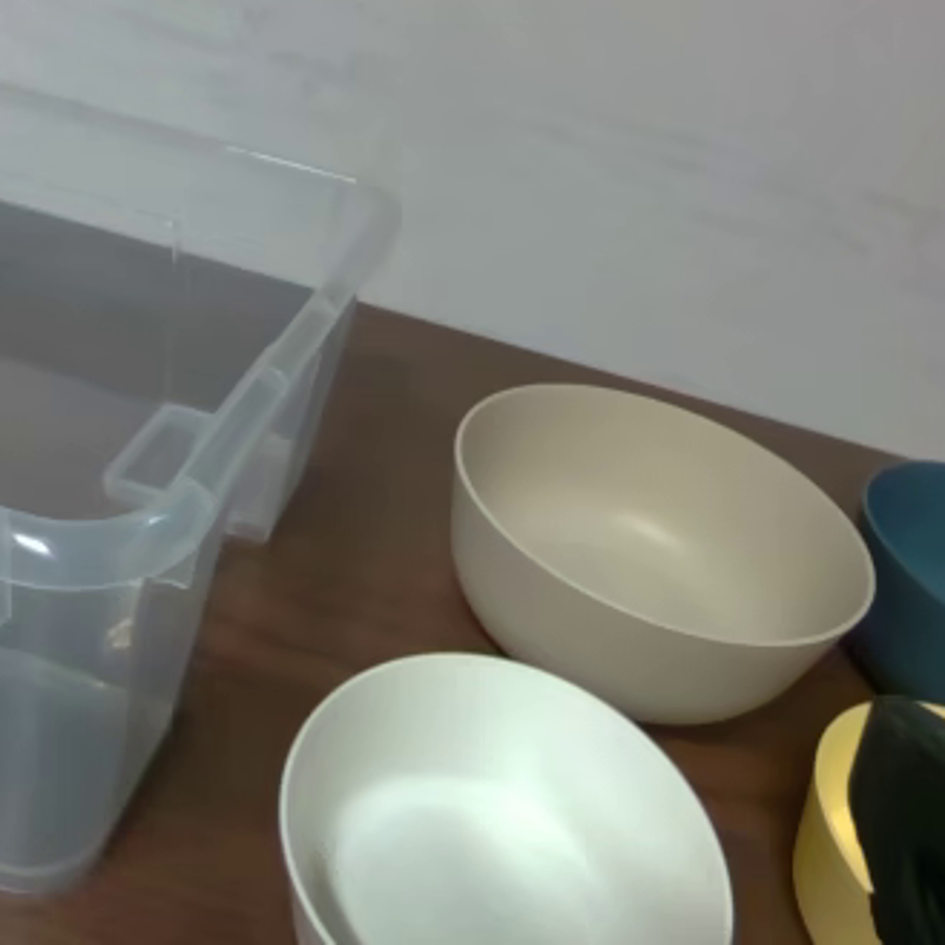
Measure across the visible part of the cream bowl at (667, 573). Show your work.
True size ≈ 15.5 cm
Edge pixels: (457, 458), (828, 648)
Size in the image = √((828 - 457)² + (648 - 458)²) = 417 px
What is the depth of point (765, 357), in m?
0.584
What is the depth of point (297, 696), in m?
0.320
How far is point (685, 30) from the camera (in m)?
0.493
